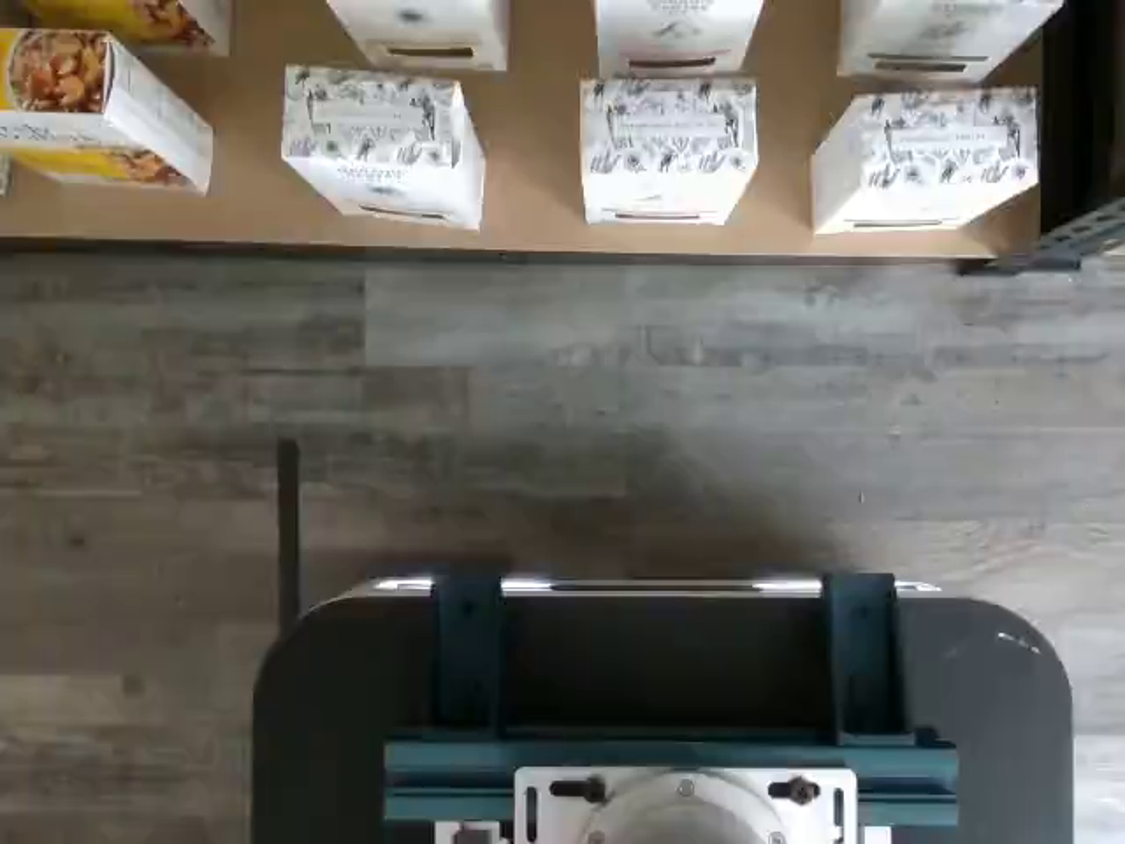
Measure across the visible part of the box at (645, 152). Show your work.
Physical span ≈ 12.0 cm
Edge pixels: (582, 152), (756, 152)
Span in pixels = 756 - 582 = 174 px
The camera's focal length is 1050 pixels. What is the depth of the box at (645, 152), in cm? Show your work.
Depth = focal length · physical span / span in pixels = 1050 · 12.0 / 174 = 72.4 cm
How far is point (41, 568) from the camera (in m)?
0.999
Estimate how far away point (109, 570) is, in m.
0.997
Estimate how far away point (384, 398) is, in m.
0.991
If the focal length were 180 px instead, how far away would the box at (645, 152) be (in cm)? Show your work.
Depth = focal length · physical span / span in pixels = 180 · 12.0 / 174 = 12.4 cm
